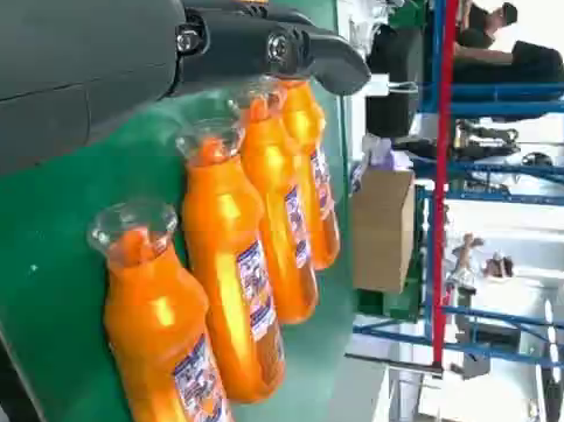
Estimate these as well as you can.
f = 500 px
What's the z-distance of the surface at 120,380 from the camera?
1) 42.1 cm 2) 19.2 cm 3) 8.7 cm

1

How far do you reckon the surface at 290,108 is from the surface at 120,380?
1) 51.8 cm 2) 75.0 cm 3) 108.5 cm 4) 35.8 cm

4

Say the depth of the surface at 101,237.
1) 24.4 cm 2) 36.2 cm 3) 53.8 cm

2

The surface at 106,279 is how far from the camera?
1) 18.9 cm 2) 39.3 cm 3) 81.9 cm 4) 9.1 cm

2

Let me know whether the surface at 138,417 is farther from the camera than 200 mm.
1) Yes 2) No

1

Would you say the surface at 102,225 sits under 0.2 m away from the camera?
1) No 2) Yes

1

